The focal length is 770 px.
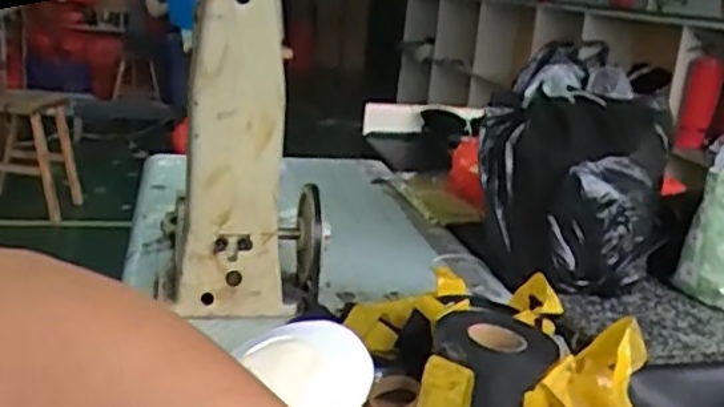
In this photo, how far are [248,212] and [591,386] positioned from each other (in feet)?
1.302

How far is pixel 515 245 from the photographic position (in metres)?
1.036

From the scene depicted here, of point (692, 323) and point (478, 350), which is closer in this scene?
point (478, 350)

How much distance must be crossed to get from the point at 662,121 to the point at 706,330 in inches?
10.68

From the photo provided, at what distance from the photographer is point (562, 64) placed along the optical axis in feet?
3.592

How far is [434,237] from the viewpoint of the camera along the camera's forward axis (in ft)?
4.056

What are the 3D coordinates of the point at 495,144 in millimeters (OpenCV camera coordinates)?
(176, -78, 1013)

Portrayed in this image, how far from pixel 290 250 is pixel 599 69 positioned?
525 millimetres

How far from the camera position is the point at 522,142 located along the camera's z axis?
0.975 m

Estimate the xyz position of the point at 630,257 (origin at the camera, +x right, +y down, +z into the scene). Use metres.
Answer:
(0.332, 0.067, 0.951)

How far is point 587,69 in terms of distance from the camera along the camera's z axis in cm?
111.7

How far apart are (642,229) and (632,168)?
7.8cm

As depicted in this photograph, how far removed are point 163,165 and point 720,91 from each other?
1.974 metres

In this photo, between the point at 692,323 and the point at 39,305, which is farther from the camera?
the point at 692,323

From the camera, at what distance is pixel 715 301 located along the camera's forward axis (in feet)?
3.196

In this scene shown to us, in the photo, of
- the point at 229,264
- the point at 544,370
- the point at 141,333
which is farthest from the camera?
the point at 229,264

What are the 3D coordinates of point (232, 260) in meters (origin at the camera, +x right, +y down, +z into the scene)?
(-0.146, 0.064, 0.866)

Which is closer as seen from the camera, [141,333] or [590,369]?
[141,333]

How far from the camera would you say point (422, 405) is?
26.44 inches

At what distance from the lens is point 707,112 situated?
2531mm

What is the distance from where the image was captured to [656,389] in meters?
0.854

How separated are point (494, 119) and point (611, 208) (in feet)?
0.651

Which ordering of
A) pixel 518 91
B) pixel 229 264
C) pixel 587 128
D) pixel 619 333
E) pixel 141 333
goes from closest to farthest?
pixel 141 333 → pixel 619 333 → pixel 229 264 → pixel 587 128 → pixel 518 91
